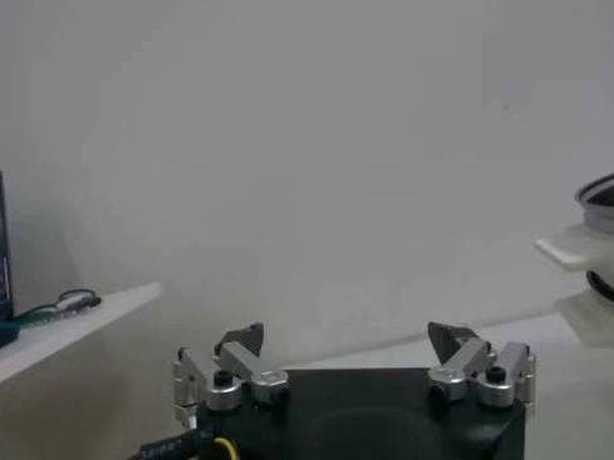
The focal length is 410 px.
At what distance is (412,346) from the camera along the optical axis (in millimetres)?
648

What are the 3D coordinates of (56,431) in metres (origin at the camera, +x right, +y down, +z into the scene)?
(-0.516, 0.418, 0.862)

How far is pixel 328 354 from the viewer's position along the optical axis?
0.709 metres

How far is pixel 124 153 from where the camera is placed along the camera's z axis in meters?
0.732

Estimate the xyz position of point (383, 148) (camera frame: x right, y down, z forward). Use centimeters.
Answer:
(12.0, -12.7, 63.6)

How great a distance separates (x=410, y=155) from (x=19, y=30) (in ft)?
2.339

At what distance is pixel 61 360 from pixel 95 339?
97mm

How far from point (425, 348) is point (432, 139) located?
32.2 cm

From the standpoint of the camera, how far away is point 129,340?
791 millimetres

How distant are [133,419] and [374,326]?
1.705ft

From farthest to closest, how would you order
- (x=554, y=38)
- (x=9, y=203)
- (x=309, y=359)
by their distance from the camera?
(x=9, y=203) → (x=309, y=359) → (x=554, y=38)

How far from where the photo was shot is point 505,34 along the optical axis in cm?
57.6

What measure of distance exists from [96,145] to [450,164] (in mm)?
605

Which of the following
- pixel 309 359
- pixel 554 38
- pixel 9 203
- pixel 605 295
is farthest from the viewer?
pixel 9 203

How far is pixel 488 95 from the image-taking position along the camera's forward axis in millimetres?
592

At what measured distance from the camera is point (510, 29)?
574 mm

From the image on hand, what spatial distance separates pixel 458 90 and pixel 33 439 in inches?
41.94

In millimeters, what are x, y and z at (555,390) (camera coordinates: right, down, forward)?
(277, 178, 438)

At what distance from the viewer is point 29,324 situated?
557mm

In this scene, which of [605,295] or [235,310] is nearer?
[605,295]

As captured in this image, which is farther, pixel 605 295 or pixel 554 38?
pixel 554 38

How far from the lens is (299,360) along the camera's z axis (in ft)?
2.366

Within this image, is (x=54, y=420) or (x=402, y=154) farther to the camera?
(x=54, y=420)
